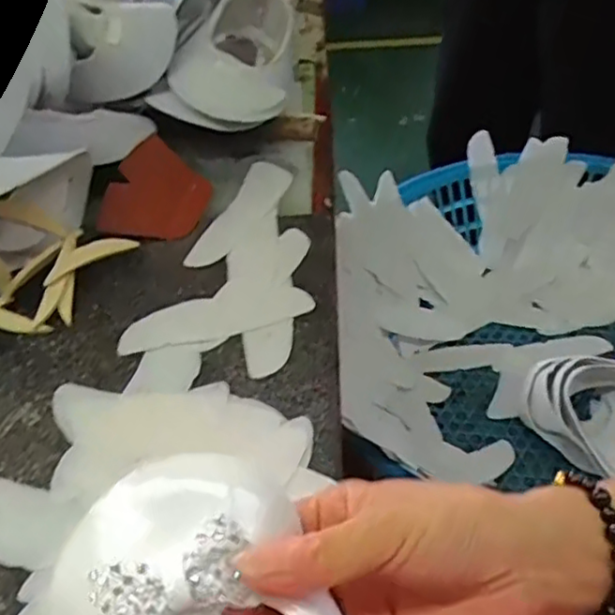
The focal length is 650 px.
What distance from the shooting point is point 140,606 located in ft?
0.75

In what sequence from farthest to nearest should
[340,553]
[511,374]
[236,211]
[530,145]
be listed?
[530,145] > [511,374] > [236,211] > [340,553]

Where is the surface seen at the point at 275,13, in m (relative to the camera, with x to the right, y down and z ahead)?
(-0.032, -0.289, 0.643)

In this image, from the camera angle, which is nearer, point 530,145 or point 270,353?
point 270,353

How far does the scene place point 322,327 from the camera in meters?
0.45

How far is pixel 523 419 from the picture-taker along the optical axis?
2.309 feet

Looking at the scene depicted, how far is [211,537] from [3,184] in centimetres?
32.9

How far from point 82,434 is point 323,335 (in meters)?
0.17

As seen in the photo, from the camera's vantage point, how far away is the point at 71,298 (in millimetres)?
482

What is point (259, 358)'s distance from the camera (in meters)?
0.44

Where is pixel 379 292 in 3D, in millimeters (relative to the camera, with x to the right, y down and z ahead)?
(85, -17, 773)

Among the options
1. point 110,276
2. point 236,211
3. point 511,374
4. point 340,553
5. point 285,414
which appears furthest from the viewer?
point 511,374

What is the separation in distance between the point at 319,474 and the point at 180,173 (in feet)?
1.01

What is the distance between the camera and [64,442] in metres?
0.41

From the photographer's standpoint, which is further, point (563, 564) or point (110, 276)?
point (110, 276)

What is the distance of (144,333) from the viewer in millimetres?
461

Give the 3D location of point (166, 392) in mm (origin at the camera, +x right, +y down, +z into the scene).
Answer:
(-91, 55, 421)

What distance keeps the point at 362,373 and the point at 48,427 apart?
1.211 feet

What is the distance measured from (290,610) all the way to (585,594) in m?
0.12

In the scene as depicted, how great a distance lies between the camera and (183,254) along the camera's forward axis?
52.0 centimetres

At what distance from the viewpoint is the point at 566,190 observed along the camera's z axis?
0.83 m

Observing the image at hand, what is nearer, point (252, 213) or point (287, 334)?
point (287, 334)

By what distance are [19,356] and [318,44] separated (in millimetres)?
508
